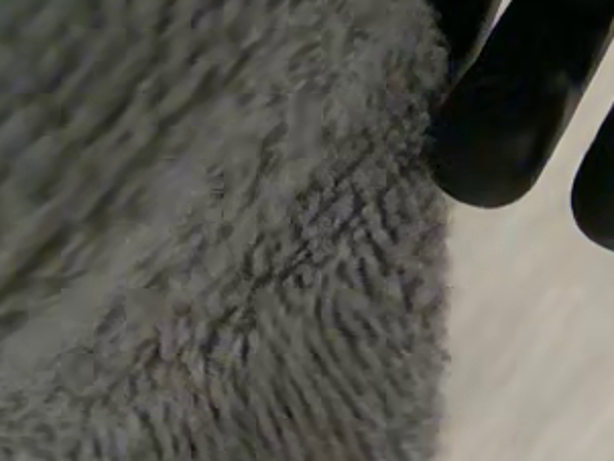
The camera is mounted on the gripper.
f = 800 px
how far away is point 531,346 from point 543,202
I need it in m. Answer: ~0.111 meters.
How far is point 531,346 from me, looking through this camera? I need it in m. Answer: ~0.587 meters.
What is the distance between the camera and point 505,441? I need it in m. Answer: ~0.581 meters.
